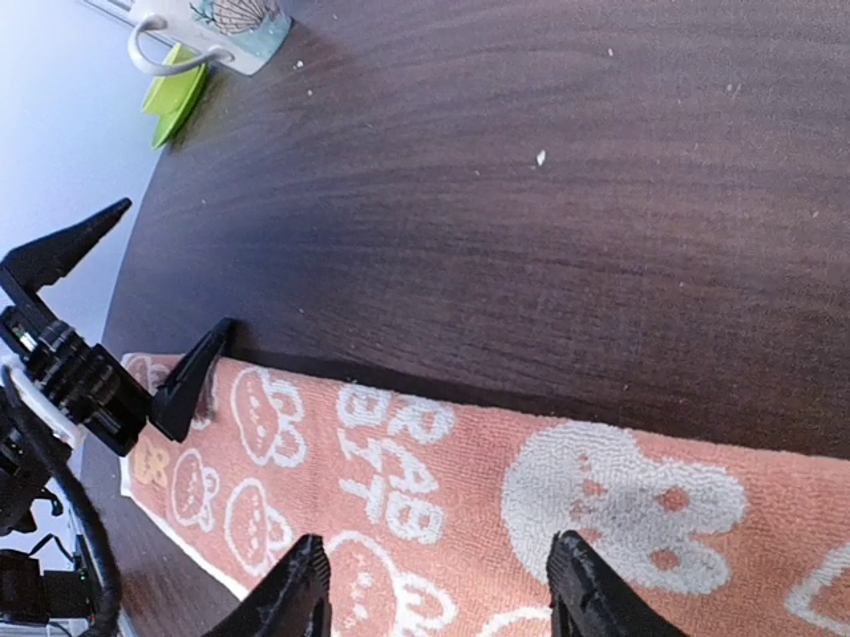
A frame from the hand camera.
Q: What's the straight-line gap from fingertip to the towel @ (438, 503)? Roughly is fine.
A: Approximately 0.04m
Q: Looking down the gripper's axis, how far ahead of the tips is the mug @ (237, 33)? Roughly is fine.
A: Approximately 0.33m
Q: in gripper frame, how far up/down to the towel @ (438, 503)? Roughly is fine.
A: Down by 0.02m
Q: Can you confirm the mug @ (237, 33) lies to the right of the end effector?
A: No
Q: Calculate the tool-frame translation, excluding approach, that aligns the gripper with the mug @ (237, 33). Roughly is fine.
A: Left by 0.18m, up by 0.19m
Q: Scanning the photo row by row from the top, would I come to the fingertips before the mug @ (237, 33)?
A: No
